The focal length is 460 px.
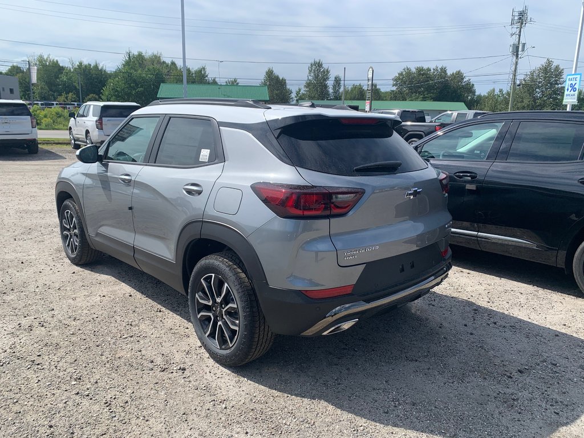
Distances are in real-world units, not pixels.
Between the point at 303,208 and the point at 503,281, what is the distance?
343cm

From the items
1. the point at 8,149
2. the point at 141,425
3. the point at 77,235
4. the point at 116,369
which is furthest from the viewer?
the point at 8,149

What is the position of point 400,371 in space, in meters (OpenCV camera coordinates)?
(0.78, 1.09, 3.31)

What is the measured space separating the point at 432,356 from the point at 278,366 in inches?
46.7

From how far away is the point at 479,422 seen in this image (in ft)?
9.05

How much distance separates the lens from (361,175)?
2.97 m

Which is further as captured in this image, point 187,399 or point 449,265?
point 449,265

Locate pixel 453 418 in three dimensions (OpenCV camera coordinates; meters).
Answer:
(0.97, 1.21, 2.79)

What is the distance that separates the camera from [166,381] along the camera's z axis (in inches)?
124

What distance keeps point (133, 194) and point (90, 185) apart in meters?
0.96

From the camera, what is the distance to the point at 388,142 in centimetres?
343

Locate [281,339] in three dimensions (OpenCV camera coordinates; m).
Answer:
(-0.09, 0.99, 3.79)

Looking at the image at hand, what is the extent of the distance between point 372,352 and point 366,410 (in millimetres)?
754

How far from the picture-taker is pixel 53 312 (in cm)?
412

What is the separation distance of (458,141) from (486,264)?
158 centimetres

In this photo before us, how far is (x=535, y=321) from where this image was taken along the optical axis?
4152 mm

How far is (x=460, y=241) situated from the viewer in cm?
541

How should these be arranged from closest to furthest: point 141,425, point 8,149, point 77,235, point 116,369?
point 141,425, point 116,369, point 77,235, point 8,149

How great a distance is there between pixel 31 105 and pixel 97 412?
224ft

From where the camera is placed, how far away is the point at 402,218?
3.17m

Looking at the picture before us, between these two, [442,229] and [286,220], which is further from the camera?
[442,229]

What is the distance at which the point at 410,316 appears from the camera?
166 inches
